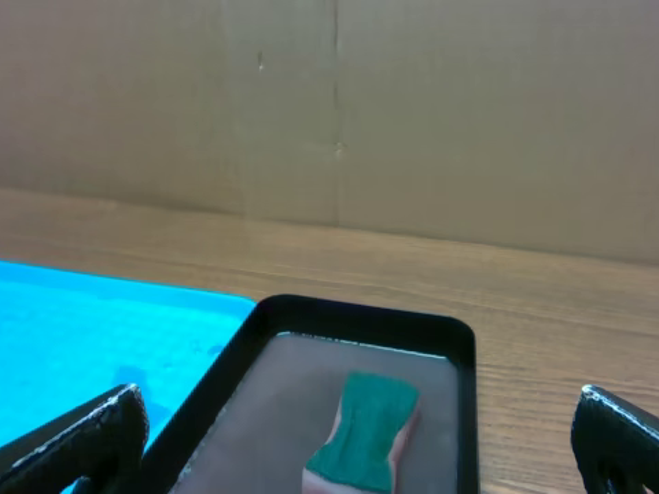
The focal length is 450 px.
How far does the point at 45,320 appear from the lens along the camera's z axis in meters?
0.444

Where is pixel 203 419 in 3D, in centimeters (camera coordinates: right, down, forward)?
(-8.7, 12.0, 31.4)

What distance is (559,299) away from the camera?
47.7cm

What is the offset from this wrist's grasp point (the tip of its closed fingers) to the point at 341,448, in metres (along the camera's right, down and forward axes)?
(0.002, 0.089, 0.178)

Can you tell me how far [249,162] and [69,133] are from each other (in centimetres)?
33.1

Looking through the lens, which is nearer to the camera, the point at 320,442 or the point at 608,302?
the point at 320,442

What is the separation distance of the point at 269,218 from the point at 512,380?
17.23 inches

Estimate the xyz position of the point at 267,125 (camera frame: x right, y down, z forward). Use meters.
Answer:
(-0.085, -0.168, 0.622)

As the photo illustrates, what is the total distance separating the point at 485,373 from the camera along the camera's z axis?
1.222 feet

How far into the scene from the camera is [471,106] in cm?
53.2

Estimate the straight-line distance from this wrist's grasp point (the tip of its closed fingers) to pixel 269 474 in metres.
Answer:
0.226

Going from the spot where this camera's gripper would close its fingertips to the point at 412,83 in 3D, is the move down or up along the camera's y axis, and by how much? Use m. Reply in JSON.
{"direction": "up", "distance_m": 0.236}

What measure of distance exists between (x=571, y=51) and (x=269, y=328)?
44.0 cm

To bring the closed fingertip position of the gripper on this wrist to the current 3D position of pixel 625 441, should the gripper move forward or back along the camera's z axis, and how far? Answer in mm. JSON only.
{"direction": "back", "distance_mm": 21}

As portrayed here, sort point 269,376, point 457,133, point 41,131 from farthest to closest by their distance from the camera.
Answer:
point 41,131, point 457,133, point 269,376

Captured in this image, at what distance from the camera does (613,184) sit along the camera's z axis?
0.526 meters

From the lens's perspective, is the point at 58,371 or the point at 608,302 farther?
the point at 608,302

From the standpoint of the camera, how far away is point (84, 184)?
79.6 cm

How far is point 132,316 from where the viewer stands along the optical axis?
1.478ft

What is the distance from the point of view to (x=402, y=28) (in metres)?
0.515

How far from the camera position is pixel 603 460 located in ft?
0.264

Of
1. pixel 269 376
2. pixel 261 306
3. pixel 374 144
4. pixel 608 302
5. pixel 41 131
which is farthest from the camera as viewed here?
pixel 41 131

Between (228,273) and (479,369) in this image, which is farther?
(228,273)

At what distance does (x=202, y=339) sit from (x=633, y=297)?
46.7 cm

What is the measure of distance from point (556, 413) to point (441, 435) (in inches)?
3.79

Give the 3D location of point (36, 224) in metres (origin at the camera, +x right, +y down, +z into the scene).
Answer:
(-0.425, -0.033, 0.671)

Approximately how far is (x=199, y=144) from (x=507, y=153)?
434mm
